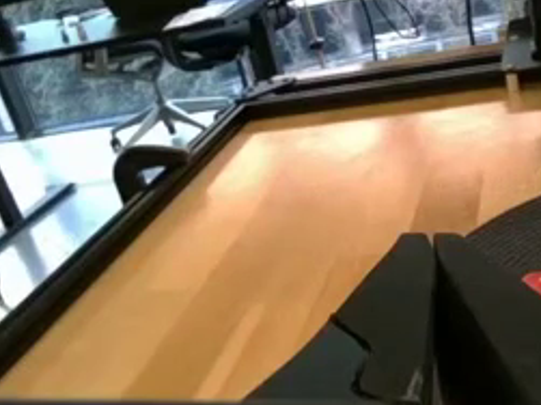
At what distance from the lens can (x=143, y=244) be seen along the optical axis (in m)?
0.599

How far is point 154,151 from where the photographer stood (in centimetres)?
71.3

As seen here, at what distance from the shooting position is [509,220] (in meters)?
0.458

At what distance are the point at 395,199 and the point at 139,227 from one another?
0.226m

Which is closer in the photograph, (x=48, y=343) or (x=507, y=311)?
(x=507, y=311)

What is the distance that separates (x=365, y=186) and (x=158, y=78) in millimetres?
3048

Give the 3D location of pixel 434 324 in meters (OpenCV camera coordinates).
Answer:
(0.021, 0.015, 0.087)

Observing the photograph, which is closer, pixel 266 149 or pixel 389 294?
pixel 389 294

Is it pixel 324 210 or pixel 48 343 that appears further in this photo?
pixel 324 210

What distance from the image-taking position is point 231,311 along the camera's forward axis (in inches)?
18.52

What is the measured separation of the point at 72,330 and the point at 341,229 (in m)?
0.200

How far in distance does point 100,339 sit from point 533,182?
0.325m

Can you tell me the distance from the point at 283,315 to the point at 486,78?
40.2 cm

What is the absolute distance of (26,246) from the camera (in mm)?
2908

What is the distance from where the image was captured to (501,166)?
0.542 m

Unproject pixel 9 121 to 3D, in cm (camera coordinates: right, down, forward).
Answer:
(-137.1, -44.1, 392.0)

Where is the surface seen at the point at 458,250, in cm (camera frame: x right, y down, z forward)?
(2.6, 0.7, 9.6)

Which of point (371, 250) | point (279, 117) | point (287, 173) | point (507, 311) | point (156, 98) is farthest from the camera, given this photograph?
point (156, 98)

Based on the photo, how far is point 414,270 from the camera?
89 mm

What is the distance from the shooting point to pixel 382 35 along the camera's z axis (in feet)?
10.756

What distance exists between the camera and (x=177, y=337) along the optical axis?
0.461m

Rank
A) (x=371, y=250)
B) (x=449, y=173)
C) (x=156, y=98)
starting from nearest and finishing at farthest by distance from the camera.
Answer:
1. (x=371, y=250)
2. (x=449, y=173)
3. (x=156, y=98)

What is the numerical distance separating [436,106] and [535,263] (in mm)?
328
